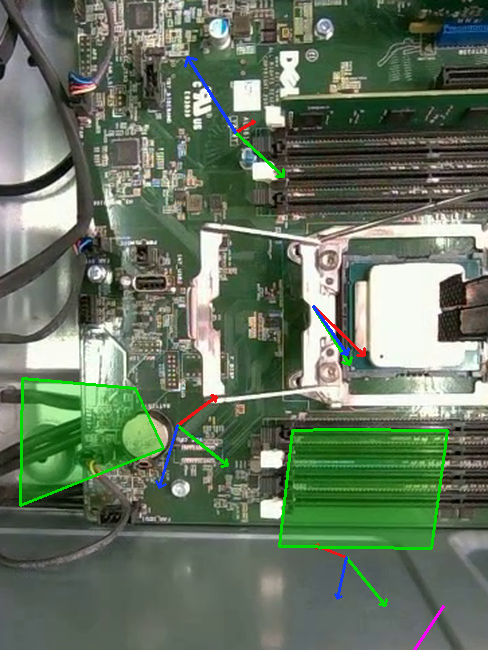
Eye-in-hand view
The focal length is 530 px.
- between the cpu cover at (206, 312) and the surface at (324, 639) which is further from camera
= cpu cover at (206, 312)
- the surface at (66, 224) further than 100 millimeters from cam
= Yes
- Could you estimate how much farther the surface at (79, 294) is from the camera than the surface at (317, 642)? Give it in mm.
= 84
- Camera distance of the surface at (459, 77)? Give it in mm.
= 216
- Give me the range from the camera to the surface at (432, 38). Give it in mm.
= 226
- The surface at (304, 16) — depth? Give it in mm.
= 229
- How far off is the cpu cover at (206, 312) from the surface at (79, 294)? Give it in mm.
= 55
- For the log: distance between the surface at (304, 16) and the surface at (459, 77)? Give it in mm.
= 69
